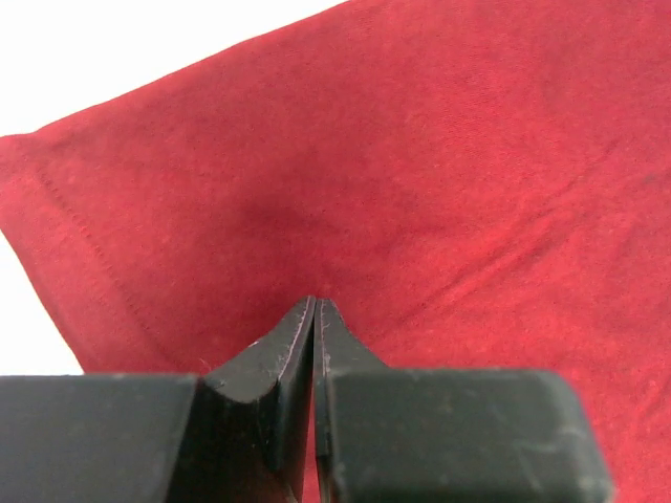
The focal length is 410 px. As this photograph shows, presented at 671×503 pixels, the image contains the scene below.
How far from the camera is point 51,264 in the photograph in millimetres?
144

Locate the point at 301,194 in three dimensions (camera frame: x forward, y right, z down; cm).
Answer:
(15.5, -1.1, -2.4)

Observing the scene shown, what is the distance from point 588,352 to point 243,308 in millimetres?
152

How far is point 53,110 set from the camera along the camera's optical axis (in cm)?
13.8

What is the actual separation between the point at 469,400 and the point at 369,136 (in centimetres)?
13.7

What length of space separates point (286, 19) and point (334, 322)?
110mm

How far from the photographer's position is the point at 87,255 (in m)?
0.146

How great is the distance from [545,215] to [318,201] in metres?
0.098

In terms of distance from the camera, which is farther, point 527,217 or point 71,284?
point 527,217

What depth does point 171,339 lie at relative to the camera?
0.151 meters

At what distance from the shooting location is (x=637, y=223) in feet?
0.595

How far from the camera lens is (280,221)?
6.08 inches

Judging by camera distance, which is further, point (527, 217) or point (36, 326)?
point (527, 217)

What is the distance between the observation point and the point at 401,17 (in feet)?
0.503

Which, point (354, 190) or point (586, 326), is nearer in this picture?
point (354, 190)

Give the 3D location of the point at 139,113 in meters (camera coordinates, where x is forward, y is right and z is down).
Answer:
(0.143, -0.067, -0.051)

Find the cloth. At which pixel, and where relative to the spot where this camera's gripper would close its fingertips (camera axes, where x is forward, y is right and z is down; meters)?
(440, 157), offset (0.013, 0.049, -0.057)

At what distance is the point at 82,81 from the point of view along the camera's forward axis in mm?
137
